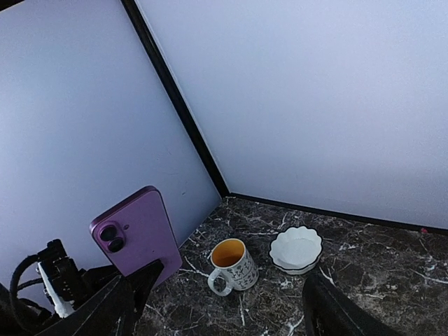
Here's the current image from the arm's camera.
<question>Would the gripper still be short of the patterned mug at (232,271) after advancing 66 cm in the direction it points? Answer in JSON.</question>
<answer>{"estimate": false}</answer>
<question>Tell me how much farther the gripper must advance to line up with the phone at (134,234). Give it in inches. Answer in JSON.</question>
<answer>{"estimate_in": 3.8}</answer>
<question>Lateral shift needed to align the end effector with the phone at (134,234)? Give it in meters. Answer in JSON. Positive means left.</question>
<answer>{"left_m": 0.076}</answer>
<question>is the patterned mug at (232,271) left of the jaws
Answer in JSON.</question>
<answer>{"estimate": false}</answer>
